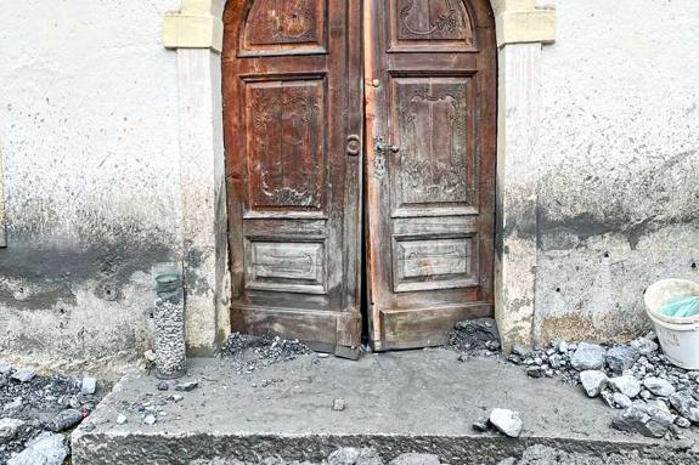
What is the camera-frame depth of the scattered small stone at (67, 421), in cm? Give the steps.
Opposite edges: (53, 430), (81, 410)
Actual size across the view: about 18.1 cm
Apparent size = sqrt((81 - 53)^2 + (430 - 410)^2) = 34 px
Focal length: about 650 px
Depth = focal length * actual size / apparent size = 650 * 18.1 / 34 = 346.0 cm
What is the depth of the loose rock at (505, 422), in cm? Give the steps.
Opposite edges: (489, 422), (523, 422)
Actual size across the view: about 15.4 cm
Apparent size = 523 - 489 = 34 px
Depth = focal length * actual size / apparent size = 650 * 15.4 / 34 = 294.4 cm
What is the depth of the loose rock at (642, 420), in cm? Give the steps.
Opposite edges: (616, 414), (673, 428)
Actual size across the view: about 26.5 cm
Apparent size = sqrt((673 - 616)^2 + (428 - 414)^2) = 59 px
Depth = focal length * actual size / apparent size = 650 * 26.5 / 59 = 291.9 cm
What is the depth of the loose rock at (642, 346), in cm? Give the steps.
Opposite edges: (630, 346), (658, 346)
Actual size across the view: about 15.6 cm
Apparent size = 658 - 630 = 28 px
Depth = focal length * actual size / apparent size = 650 * 15.6 / 28 = 362.1 cm
